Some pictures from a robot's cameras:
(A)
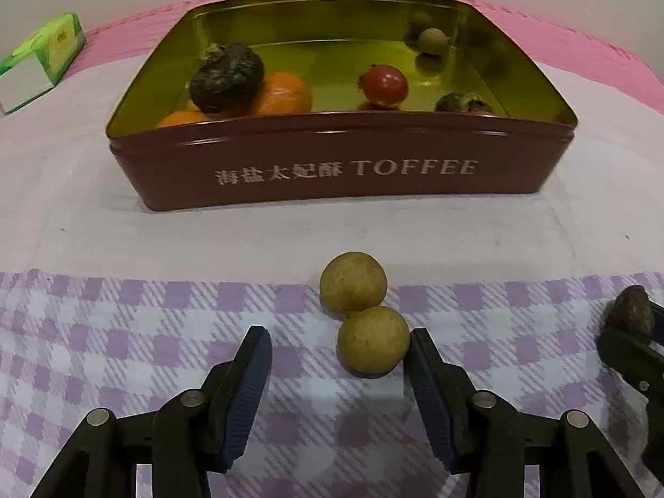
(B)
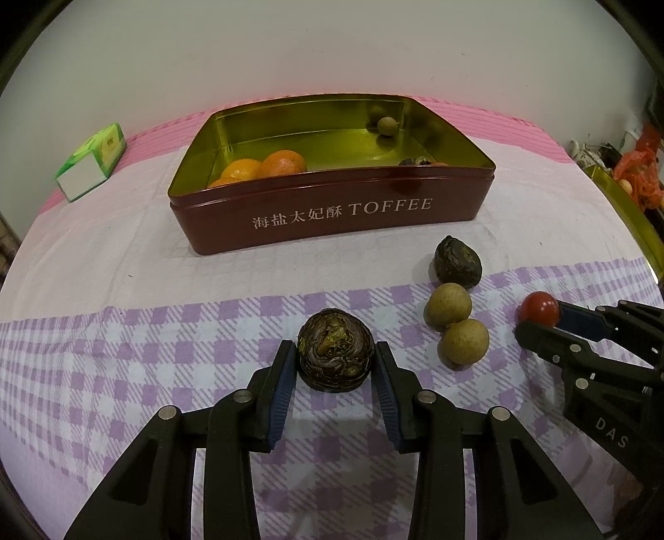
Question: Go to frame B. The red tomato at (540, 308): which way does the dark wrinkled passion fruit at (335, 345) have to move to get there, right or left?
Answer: right

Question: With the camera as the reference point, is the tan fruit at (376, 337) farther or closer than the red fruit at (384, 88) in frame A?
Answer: closer

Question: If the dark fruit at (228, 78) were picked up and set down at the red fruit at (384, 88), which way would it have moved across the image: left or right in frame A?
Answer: right

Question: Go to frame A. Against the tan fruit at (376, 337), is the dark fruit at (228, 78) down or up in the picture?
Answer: up

